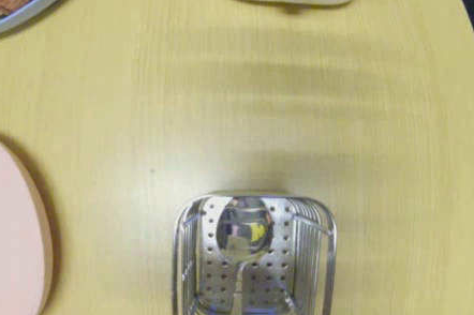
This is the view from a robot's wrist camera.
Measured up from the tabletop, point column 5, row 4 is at 5 cm.
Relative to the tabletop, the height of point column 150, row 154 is 0 cm.
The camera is 25 cm above the tabletop.
